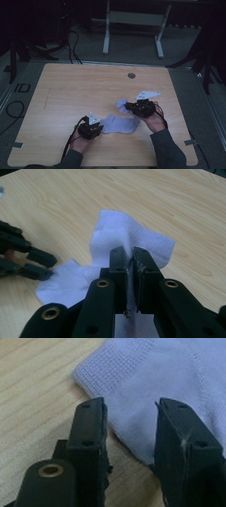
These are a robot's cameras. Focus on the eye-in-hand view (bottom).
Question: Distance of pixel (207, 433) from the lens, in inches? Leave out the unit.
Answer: 3.0

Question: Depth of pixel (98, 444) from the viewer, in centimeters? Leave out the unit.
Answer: 7.3

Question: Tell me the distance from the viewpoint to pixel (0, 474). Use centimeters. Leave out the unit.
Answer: 10.6

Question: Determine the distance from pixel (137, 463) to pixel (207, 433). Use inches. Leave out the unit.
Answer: 1.5

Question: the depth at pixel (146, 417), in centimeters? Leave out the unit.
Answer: 10.3

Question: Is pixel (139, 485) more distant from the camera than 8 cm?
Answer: Yes

